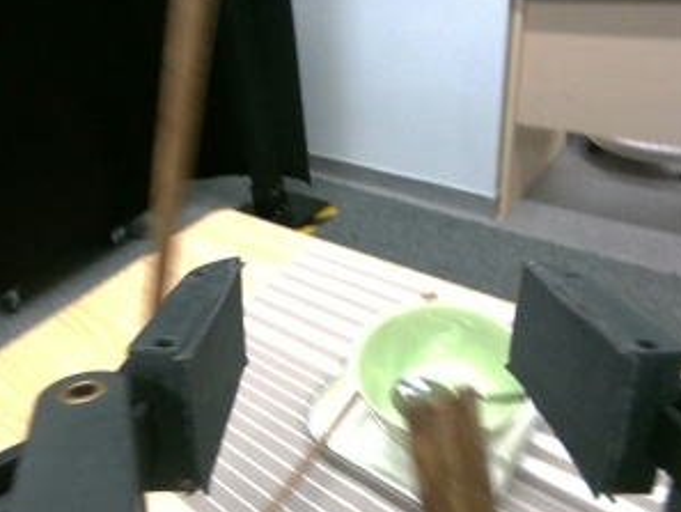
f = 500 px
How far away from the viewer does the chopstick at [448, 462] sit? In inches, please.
approx. 6 inches

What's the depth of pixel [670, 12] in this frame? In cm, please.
approx. 110 centimeters

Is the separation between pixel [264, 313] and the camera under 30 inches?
yes

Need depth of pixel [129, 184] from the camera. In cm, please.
approx. 164 centimeters

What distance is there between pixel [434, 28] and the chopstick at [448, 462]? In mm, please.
approx. 1514 millimeters

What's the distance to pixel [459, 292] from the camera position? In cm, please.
approx. 50 centimeters

